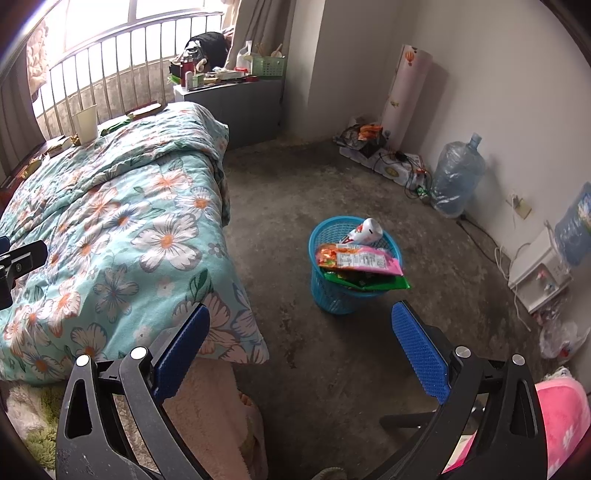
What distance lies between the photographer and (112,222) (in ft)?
0.634

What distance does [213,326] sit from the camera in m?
0.180

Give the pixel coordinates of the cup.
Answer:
(87, 124)

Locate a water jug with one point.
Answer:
[456, 177]

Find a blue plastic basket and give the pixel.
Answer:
[332, 295]

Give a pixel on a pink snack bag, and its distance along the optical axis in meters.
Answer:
[366, 260], 0.513 meters

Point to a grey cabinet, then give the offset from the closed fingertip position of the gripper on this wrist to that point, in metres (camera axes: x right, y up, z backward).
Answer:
(240,107), offset (-0.332, 0.765, -0.907)

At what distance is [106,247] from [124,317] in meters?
0.084

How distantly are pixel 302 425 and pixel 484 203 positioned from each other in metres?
1.437

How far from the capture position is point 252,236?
32.92 inches

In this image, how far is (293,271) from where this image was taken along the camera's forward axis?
76.4 cm

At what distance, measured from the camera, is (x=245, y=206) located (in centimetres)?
93.2

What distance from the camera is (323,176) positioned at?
1.142 meters

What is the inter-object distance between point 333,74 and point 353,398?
1533mm

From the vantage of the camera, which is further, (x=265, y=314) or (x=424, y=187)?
(x=424, y=187)

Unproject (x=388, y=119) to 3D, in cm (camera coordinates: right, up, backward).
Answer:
(52.1, 74.2, -115.0)

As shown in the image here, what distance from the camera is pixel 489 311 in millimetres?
732

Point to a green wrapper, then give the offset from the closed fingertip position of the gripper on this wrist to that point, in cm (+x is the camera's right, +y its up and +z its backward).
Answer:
(384, 284), offset (19.4, -6.3, -37.6)

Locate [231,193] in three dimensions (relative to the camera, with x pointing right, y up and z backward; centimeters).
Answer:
(-31.7, 22.3, -97.0)

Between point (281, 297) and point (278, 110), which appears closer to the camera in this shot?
point (281, 297)

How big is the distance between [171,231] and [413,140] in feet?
5.051

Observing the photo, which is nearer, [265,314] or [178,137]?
[178,137]

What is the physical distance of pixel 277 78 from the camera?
1.067 m
